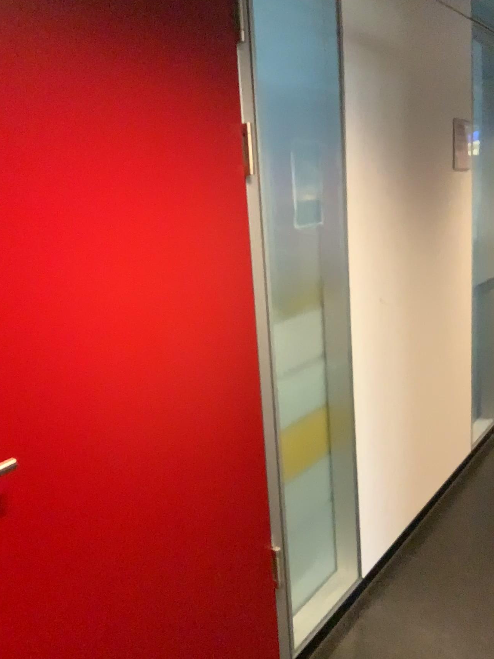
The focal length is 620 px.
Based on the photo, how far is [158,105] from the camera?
1.27 meters

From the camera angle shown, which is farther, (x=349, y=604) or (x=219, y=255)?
(x=349, y=604)

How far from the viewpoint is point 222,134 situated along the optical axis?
4.75 ft

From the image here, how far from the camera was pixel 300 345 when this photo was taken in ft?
6.50

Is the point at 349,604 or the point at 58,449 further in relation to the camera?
the point at 349,604

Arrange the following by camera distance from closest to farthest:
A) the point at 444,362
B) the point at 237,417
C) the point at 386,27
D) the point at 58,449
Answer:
the point at 58,449 → the point at 237,417 → the point at 386,27 → the point at 444,362

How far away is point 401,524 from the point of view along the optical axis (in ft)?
8.29

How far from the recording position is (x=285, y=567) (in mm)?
1944

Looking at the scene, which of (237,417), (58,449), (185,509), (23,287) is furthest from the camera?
(237,417)

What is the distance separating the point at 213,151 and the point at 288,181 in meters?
0.60

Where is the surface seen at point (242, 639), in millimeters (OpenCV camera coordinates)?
(-11, 827, 1667)

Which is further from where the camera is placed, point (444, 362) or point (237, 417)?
point (444, 362)

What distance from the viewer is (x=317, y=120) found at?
77.4 inches

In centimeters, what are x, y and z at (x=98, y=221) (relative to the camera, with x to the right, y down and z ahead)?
(-28, -21, 118)

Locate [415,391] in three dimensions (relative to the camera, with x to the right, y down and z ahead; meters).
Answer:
(0.70, 0.26, 2.56)

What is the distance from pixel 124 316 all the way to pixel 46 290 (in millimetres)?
192

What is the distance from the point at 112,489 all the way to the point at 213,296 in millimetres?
494

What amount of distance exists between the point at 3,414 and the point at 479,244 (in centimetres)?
292

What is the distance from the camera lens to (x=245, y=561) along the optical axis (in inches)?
65.4

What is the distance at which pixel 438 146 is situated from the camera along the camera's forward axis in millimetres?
2574

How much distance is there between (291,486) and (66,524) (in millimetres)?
966

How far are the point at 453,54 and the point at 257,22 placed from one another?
4.45 ft

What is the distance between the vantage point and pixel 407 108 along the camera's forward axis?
2.30m
